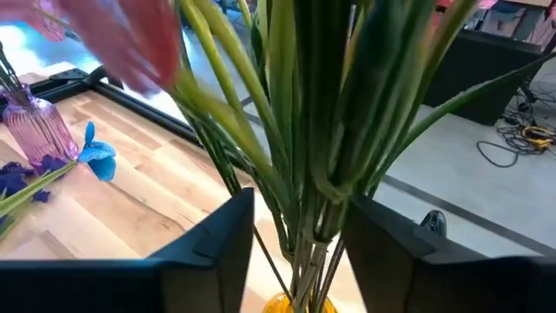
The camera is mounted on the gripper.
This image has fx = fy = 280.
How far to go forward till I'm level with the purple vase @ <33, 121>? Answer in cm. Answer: To be level with the purple vase @ <33, 121>, the gripper must still advance 27 centimeters.
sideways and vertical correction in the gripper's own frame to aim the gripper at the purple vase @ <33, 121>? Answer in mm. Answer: The in-plane displacement from the gripper axis to the purple vase @ <33, 121> amounts to 337 millimeters left and 36 millimeters down.
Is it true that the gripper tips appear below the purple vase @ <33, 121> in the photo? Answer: Yes.
